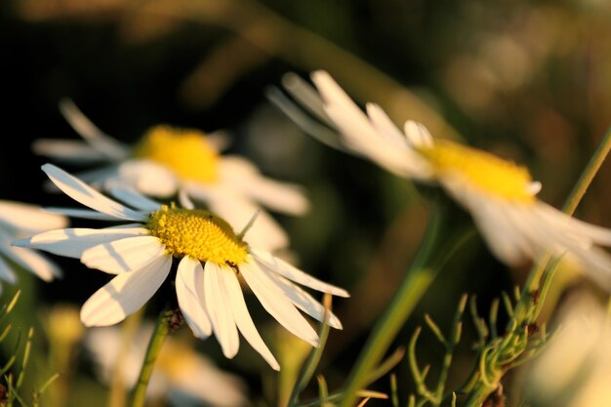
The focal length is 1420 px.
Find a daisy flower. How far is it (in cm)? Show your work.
Position in the image: (195, 266)
Edge pixels: (17, 240), (339, 325)
Apparent span = √((339 − 17)² + (325 − 240)²) = 333 px
Real span ≈ 3.6 cm
Distance = focal length × real span ÷ apparent span = 1420 × 3.6 ÷ 333 = 15.4 cm
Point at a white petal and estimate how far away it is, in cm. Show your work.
Position in the image: (77, 239)
Edge pixels: (14, 245), (147, 231)
Apparent span = √((147 − 14)² + (245 − 231)²) = 134 px
Real span ≈ 1.4 cm
Distance = focal length × real span ÷ apparent span = 1420 × 1.4 ÷ 134 = 14.8 cm
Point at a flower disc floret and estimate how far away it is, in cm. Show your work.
Position in the image: (480, 170)
Edge pixels: (421, 147), (534, 197)
Apparent span = √((534 − 421)² + (197 − 147)²) = 124 px
Real span ≈ 1.4 cm
Distance = focal length × real span ÷ apparent span = 1420 × 1.4 ÷ 124 = 16.0 cm
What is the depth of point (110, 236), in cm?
15.3
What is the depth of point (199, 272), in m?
0.153
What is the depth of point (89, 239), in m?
0.150
